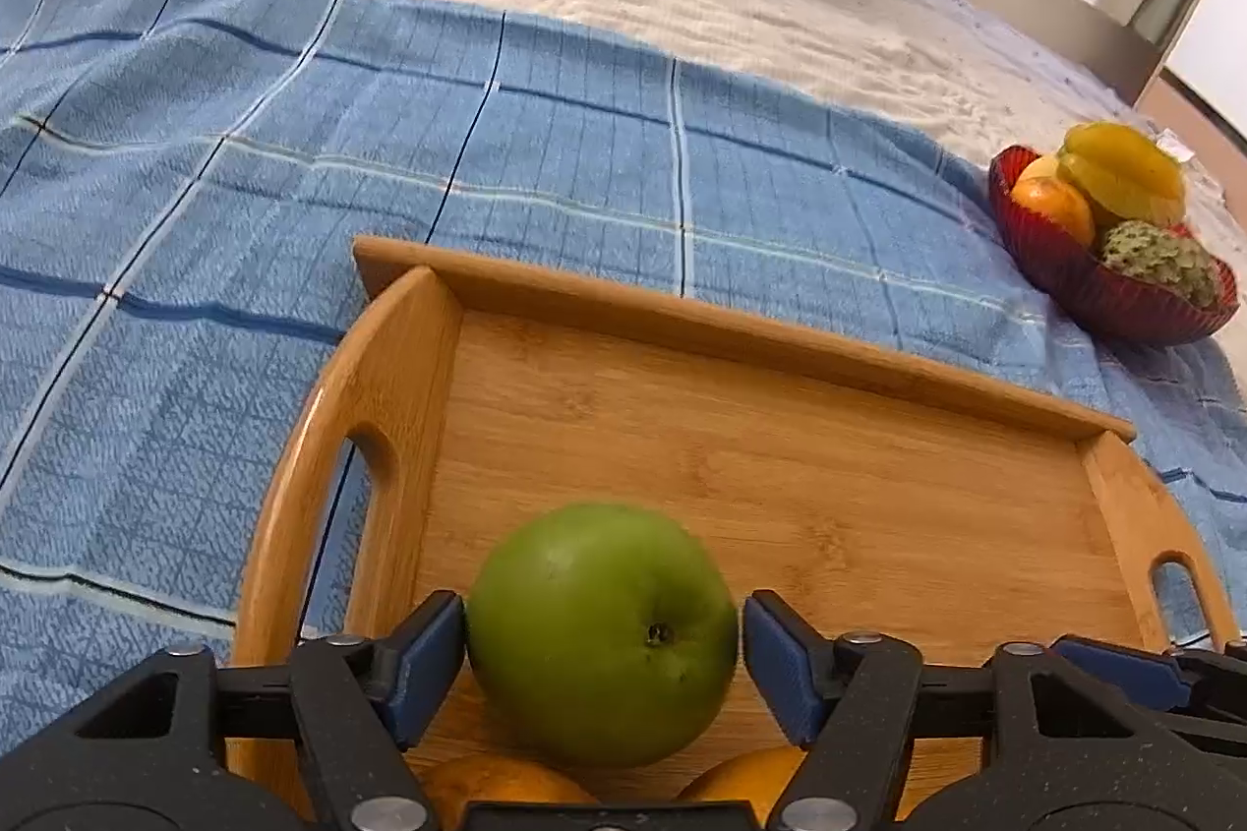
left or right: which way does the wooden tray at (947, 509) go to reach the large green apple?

left

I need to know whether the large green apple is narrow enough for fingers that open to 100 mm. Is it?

Yep

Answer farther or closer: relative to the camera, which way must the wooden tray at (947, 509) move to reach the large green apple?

closer

